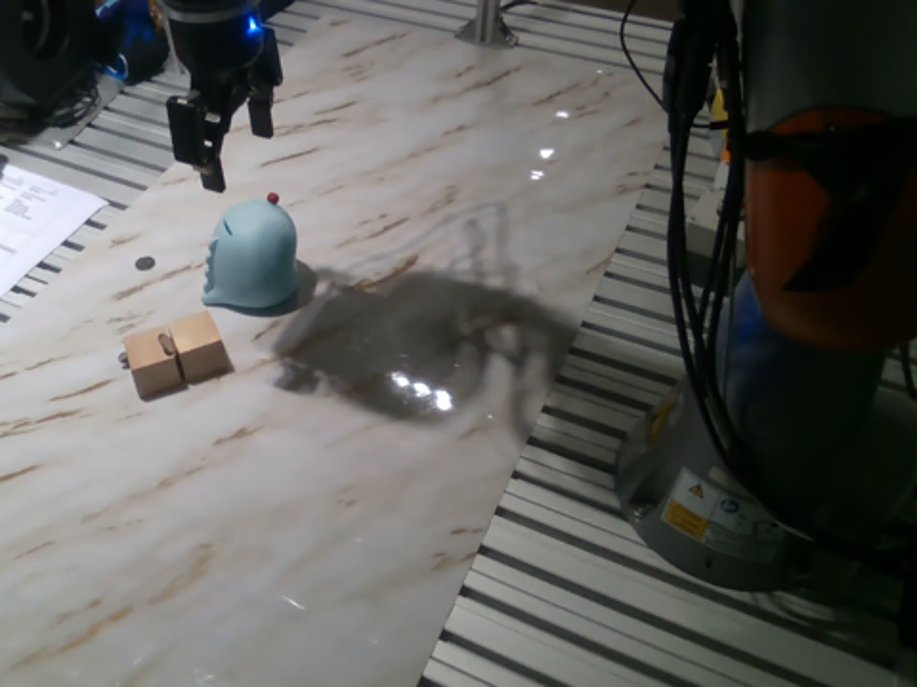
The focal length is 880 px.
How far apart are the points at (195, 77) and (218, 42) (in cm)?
4.1
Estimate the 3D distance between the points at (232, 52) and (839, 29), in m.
0.443
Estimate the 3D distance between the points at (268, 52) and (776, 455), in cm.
54.5
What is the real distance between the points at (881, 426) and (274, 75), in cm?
58.7
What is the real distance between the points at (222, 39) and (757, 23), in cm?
40.0
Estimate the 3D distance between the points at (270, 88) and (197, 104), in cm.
11.9
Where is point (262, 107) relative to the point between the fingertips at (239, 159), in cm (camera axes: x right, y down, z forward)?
2.2, -4.9, 0.0
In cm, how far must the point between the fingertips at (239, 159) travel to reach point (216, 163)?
5.9
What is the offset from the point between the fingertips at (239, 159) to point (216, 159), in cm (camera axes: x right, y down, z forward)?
-1.3, 1.2, -5.7
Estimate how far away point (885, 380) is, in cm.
52.3
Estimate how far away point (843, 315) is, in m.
0.496
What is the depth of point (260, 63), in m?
0.830
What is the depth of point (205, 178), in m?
0.789
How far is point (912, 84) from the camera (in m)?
0.444
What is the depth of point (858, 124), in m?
0.459
